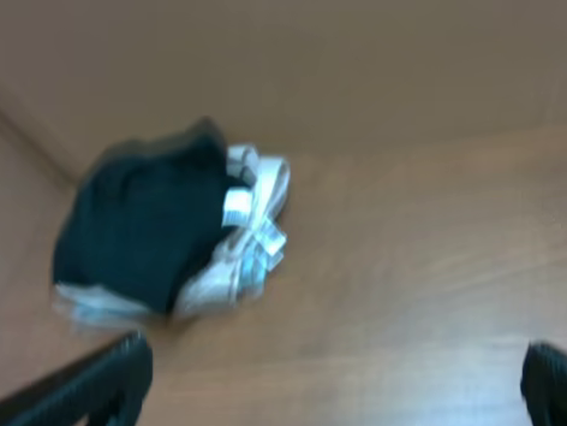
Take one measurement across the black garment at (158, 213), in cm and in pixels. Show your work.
Physical span ≈ 18.3 cm
Edge pixels: (85, 182), (220, 240)
Span in the image = √((220 - 85)² + (240 - 182)²) = 147 px
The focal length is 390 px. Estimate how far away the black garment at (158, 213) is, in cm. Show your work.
Depth = focal length × physical span / span in the image = 390 × 18.3 / 147 = 48.6 cm
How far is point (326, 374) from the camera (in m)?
0.46
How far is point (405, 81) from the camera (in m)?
0.60
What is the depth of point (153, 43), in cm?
51.7
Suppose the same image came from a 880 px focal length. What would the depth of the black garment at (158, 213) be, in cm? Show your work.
Depth = focal length × physical span / span in the image = 880 × 18.3 / 147 = 109.6 cm
